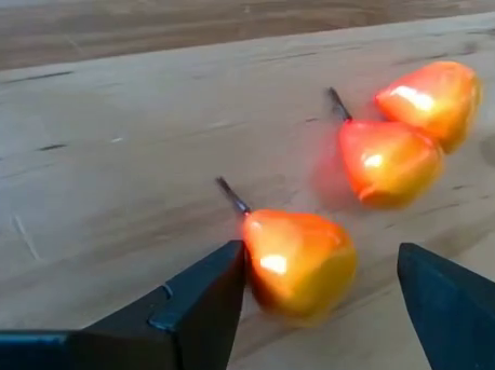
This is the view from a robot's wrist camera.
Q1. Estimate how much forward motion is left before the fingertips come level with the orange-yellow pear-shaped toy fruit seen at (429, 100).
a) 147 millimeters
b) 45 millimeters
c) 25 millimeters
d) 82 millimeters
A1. c) 25 millimeters

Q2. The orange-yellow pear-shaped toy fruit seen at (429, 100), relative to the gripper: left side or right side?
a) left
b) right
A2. b) right

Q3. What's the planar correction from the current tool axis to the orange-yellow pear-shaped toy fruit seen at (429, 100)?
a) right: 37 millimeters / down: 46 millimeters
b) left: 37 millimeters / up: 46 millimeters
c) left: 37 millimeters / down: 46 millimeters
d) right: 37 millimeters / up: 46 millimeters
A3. d) right: 37 millimeters / up: 46 millimeters

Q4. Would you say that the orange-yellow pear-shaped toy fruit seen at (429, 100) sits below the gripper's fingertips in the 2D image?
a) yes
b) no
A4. b) no

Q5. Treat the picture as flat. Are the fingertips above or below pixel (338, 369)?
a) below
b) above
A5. b) above

